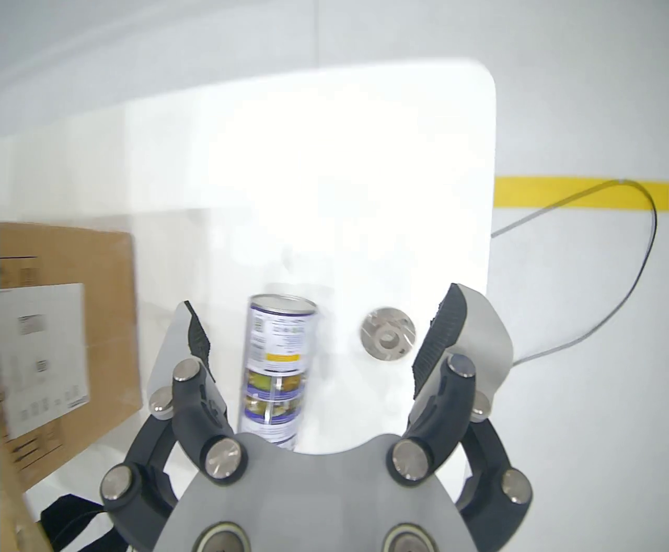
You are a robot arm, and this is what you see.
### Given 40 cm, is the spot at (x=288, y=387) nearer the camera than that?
yes

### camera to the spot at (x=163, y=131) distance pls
The depth is 27.7 cm.

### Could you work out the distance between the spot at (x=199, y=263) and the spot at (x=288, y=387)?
It's about 17.1 cm.

